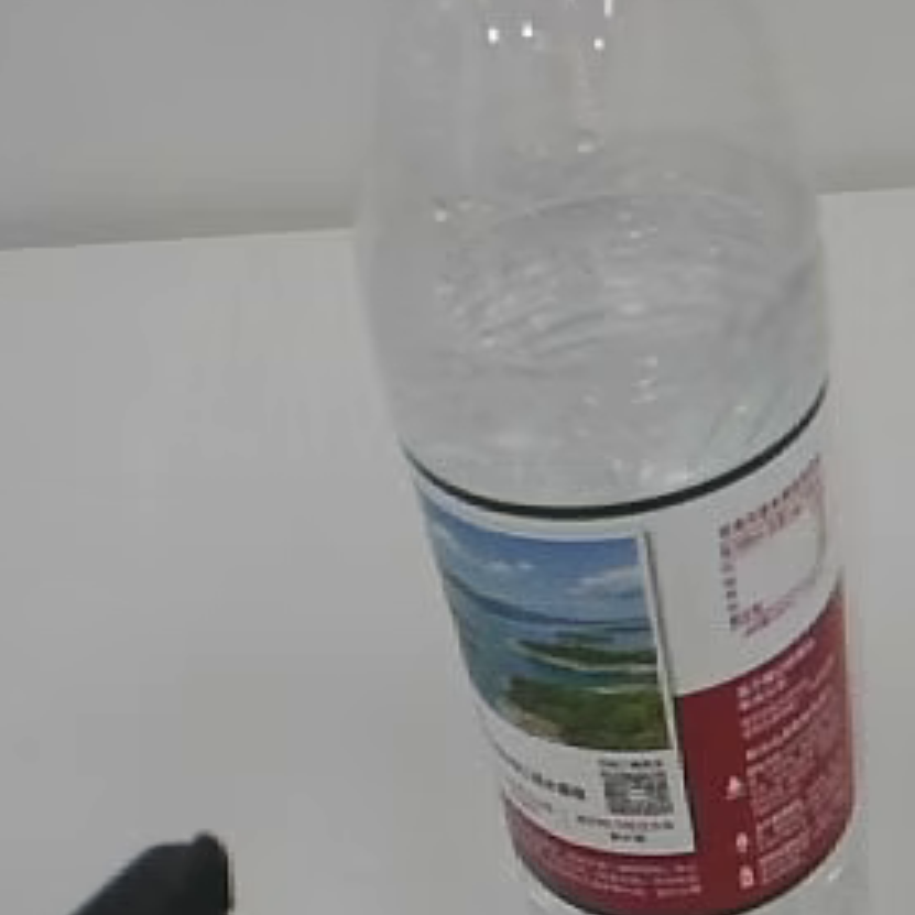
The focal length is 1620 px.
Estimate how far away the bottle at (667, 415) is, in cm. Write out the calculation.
Real span ≈ 5.8 cm
Edges: (396, 438), (824, 402)
Span in pixels = √((824 − 396)² + (438 − 402)²) = 430 px
Distance = focal length × real span ÷ span in pixels = 1620 × 5.8 ÷ 430 = 21.9 cm
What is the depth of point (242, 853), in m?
0.34
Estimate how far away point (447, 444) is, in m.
0.22
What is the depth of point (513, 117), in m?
0.19
